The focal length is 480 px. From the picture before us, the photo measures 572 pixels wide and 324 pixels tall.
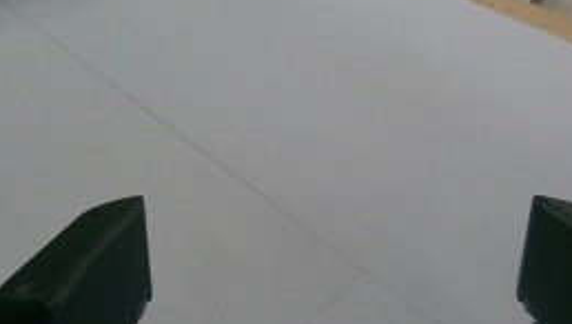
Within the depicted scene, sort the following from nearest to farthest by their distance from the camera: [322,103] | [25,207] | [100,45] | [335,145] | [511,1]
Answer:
[25,207]
[335,145]
[322,103]
[100,45]
[511,1]

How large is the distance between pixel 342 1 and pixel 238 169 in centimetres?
21.6

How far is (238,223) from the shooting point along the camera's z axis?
8.99 inches

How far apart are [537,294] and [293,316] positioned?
11.8 centimetres

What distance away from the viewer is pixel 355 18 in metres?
0.385

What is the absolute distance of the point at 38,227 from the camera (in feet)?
0.713

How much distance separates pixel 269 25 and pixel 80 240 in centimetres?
31.0

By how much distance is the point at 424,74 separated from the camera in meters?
0.336

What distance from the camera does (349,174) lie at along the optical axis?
25.8 centimetres

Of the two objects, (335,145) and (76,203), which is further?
(335,145)

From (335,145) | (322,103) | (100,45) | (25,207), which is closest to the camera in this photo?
(25,207)

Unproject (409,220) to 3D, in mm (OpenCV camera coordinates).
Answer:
(61, 29, 238)

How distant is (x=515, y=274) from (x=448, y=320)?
4.5 centimetres

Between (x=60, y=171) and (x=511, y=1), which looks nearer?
(x=60, y=171)

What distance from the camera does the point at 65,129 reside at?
0.873 feet

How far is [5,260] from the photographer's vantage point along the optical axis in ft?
0.667

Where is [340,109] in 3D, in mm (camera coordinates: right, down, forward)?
(33, -32, 299)

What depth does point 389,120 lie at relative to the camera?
29.5cm

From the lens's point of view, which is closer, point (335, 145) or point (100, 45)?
point (335, 145)

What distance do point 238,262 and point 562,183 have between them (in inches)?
7.33

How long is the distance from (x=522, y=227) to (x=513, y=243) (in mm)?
13

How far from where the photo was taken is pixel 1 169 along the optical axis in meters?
0.241

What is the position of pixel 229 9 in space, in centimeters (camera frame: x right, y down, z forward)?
(-4.3, -11.6, 37.9)
